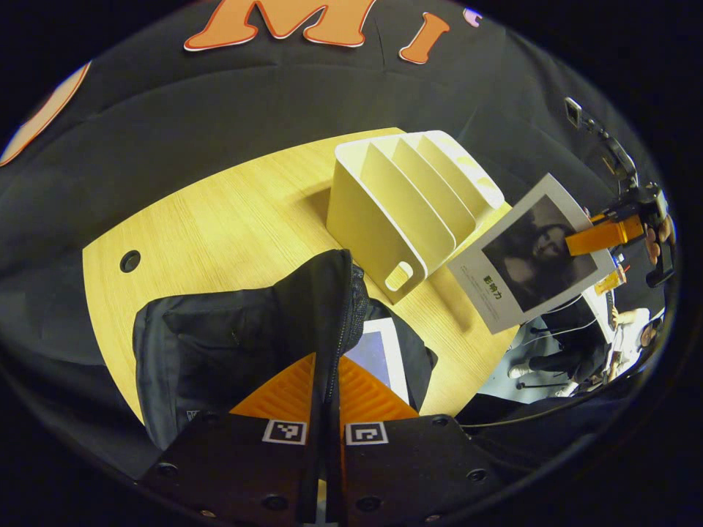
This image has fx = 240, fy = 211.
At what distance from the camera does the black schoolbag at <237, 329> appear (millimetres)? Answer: About 276 millimetres.
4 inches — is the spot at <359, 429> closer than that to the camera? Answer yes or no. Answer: Yes.
